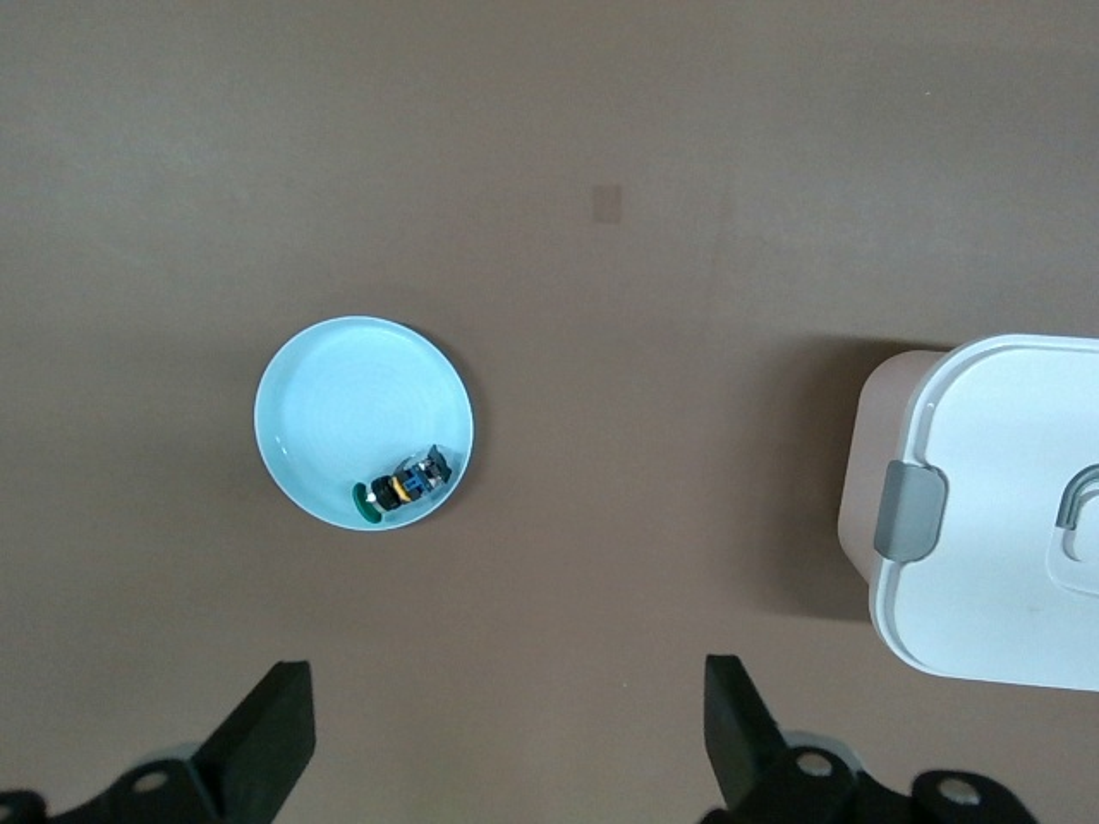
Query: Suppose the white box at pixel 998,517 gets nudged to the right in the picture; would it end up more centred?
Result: no
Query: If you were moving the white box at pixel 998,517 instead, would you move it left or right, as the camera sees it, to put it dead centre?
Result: left
